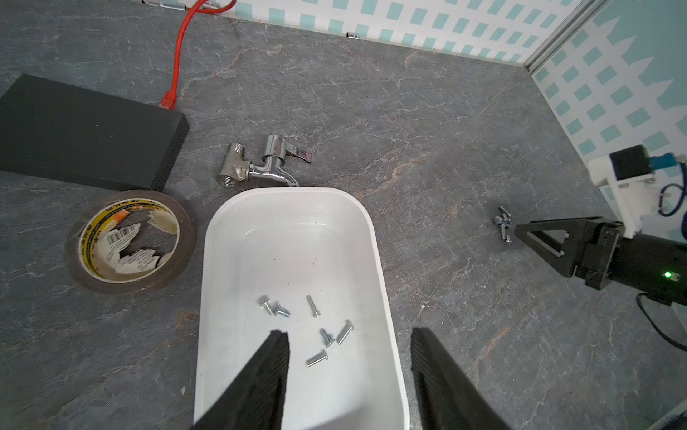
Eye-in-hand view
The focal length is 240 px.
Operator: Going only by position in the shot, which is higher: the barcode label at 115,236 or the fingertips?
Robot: the barcode label at 115,236
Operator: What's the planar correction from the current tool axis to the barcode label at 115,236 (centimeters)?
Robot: left by 23.2 centimeters and down by 4.4 centimeters
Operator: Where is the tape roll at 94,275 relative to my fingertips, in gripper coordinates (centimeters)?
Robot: left by 22.8 centimeters, down by 6.0 centimeters and forward by 10.5 centimeters
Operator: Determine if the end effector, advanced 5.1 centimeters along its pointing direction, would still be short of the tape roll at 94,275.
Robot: yes
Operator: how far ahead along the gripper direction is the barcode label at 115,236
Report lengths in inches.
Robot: about 5.5 inches
